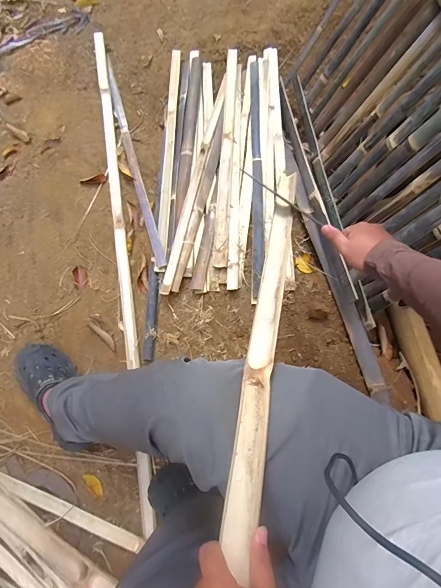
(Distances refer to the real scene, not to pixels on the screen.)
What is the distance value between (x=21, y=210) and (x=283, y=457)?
1016 mm

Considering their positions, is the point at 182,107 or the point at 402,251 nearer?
the point at 402,251

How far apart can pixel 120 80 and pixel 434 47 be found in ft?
3.183

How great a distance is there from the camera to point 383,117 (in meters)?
0.834

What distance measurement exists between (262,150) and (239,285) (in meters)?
0.461

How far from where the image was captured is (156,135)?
3.762 feet

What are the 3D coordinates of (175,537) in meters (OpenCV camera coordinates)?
(-0.075, 0.406, 0.566)

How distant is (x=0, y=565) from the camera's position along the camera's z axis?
2.370 ft

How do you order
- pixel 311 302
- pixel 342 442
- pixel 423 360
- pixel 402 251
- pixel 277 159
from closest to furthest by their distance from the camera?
pixel 342 442 < pixel 402 251 < pixel 423 360 < pixel 311 302 < pixel 277 159

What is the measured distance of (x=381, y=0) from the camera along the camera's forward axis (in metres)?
0.862

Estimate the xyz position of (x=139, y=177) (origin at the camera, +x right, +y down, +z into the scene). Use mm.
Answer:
(-254, -362, 1059)

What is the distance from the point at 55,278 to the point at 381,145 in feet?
3.055

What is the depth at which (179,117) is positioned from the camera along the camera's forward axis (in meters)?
1.147

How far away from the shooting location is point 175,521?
0.612 meters

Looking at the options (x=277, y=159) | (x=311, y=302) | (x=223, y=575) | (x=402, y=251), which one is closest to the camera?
(x=223, y=575)

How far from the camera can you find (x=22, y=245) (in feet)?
3.254

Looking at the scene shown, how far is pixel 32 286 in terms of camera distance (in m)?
0.956

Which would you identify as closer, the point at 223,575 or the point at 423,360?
the point at 223,575

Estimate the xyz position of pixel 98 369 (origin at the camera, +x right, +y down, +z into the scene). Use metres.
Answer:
(-0.322, 0.201, 0.898)

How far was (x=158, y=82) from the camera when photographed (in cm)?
121.1

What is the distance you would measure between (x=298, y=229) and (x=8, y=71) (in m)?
1.177

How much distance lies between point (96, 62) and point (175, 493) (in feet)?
4.554

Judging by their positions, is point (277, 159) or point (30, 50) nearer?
point (277, 159)
